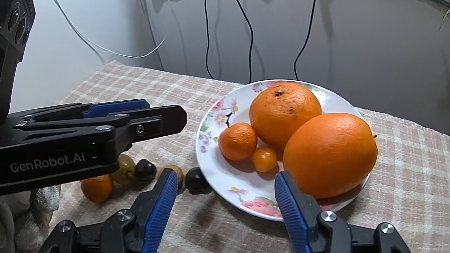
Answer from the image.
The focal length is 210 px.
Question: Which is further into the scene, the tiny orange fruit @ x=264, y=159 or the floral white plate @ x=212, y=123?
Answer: The floral white plate.

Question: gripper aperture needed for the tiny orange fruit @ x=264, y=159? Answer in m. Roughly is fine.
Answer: roughly 0.02 m

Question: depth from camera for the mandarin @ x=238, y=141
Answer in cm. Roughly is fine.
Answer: I'd say 19 cm.

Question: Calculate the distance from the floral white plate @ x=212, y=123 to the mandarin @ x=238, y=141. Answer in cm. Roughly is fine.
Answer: It comes to 5 cm.

